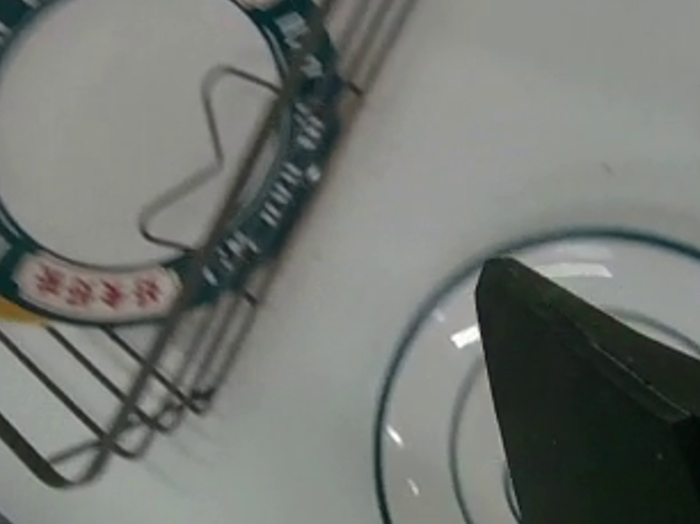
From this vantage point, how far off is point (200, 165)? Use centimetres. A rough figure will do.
39
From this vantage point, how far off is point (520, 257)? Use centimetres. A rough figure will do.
39
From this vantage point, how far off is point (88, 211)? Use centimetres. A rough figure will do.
37
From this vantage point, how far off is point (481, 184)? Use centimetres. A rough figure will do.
40
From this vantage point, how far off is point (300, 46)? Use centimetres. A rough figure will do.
39
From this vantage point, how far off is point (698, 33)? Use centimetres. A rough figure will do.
36
